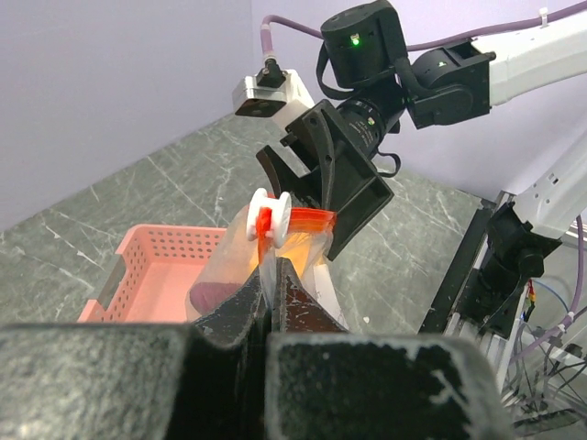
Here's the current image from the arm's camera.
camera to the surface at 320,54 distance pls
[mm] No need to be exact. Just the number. 353
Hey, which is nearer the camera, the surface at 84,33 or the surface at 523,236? surface at 523,236
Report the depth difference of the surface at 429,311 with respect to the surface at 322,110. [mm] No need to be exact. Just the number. 285
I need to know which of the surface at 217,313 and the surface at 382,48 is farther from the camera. surface at 382,48
